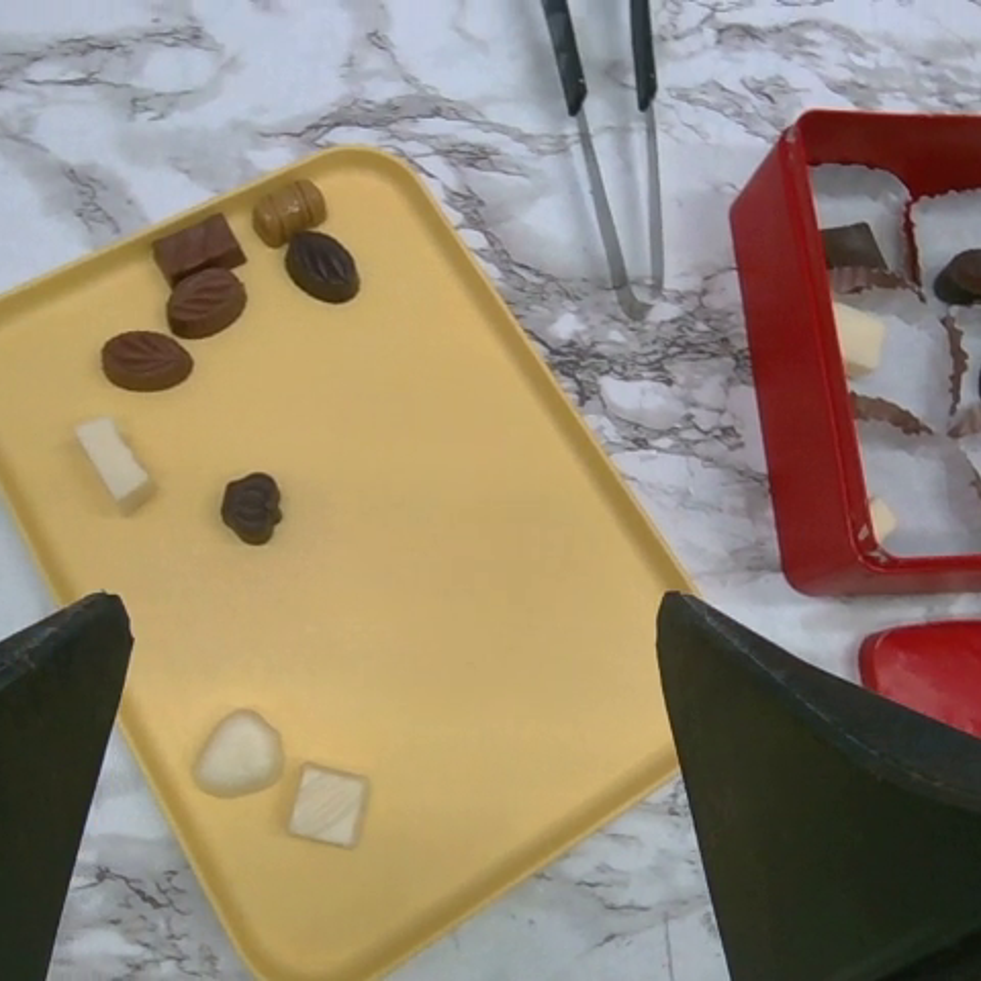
The gripper should back off from the red box at pixel (939, 152); which way should it move sideways?
left
If the red box at pixel (939, 152) stays put, which way does the yellow plastic tray at pixel (428, 632) go to reach it, right or left?
right
Does a forward translation of 200 mm carry the gripper's fingertips past the point level with the yellow plastic tray at pixel (428, 632)? Write 1 for yes and 0 for no.
1
If the gripper were moved 220 mm forward, would its fingertips pass beyond the red box at pixel (939, 152)? Write 1 for yes and 0 for no.
0
On the screen, to get to the yellow plastic tray at pixel (428, 632), which vertical direction does the red box at pixel (939, 152) need to take?
down
